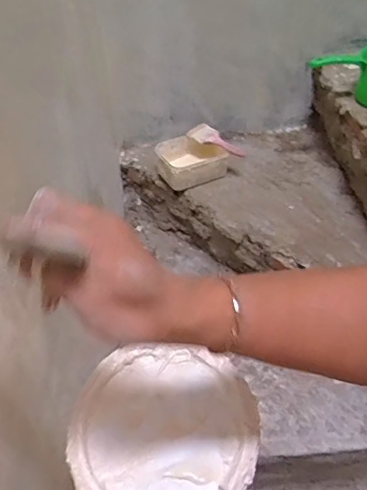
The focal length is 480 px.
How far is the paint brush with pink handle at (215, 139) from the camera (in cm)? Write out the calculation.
Edge pixels: (191, 128), (244, 155)
Physical size: about 16.6 cm
Apparent size = sqrt((244 - 191)^2 + (155 - 128)^2) = 59 px
Distance from the camera = focal length * physical size / apparent size = 480 * 16.6 / 59 = 135.1 cm
